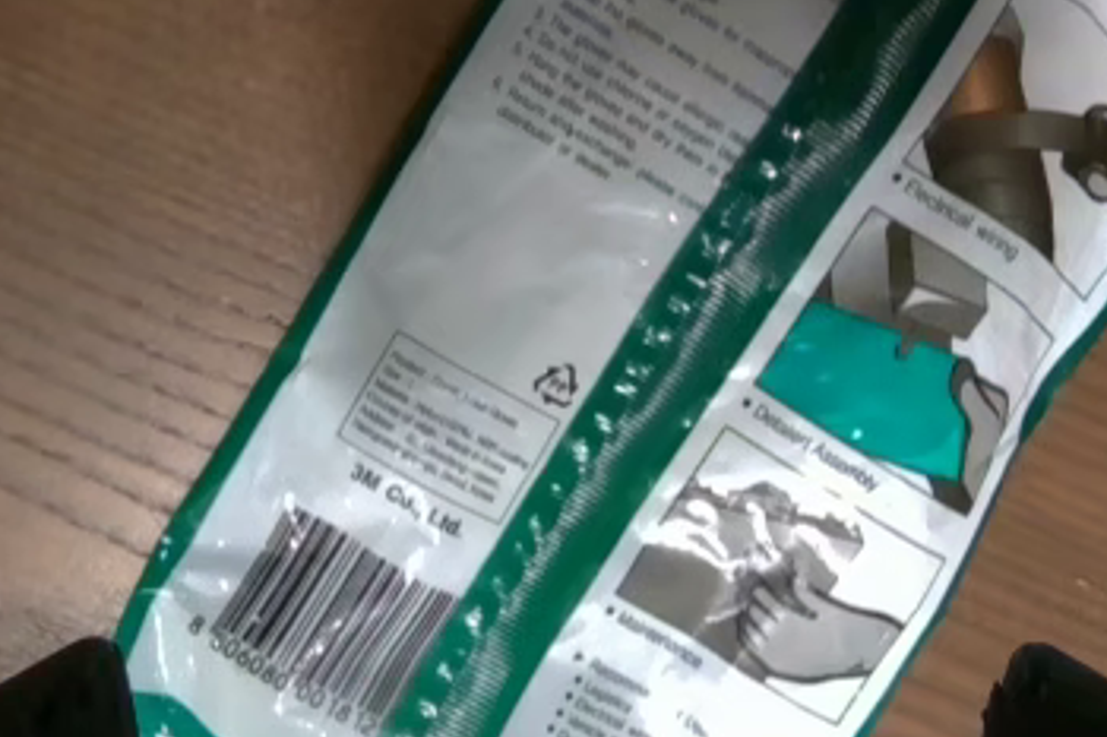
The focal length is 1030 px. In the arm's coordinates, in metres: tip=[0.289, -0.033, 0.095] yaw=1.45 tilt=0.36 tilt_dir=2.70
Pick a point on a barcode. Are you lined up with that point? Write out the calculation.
Barcode: pixel (333, 621)
Spot straight below the gripper: (490, 460)
Error right in the picture ≈ -0.029 m
Error up in the picture ≈ -0.031 m
Picture right, in the arm's axes = (cos(yaw), sin(yaw)) = (cos(1.45), sin(1.45)) = (0.121, 0.993)
Picture up, in the arm's axes = (-sin(yaw), cos(yaw)) = (-0.993, 0.121)
Move = error right * picture right + error up * picture up = -0.029 * (0.121, 0.993) + (-0.031) * (-0.993, 0.121) = (0.027, -0.033) m
New position = tip + move = (0.289, -0.033) + (0.027, -0.033) = (0.316, -0.066) m
Distance to move = sqrt(0.027^2 + (-0.033)^2) = 0.043 m
Lined up (within 0.02 m)? 0.043 >= 0.02, so no
